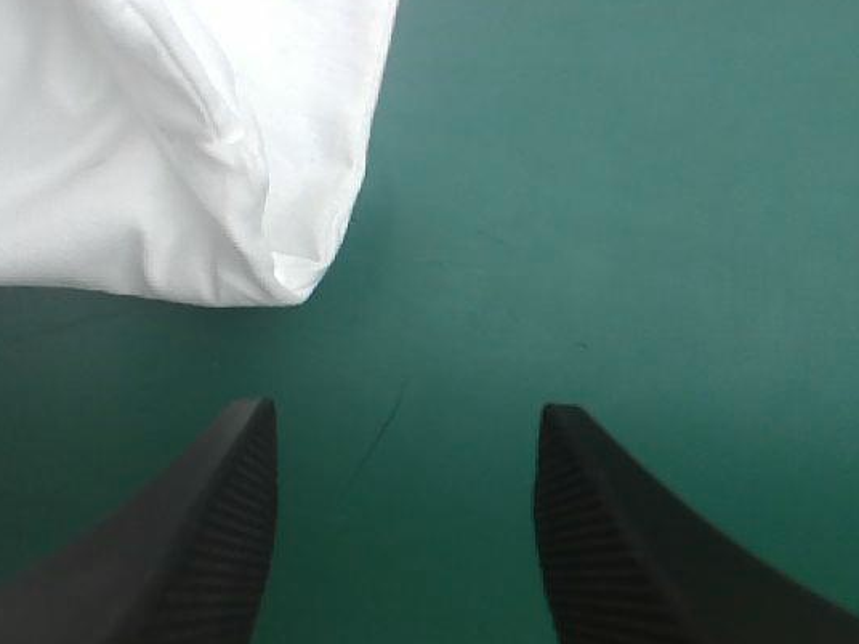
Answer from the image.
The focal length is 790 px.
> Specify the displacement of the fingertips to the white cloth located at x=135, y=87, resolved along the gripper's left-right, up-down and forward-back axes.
Move 59 mm to the left, 46 mm up and 72 mm forward.
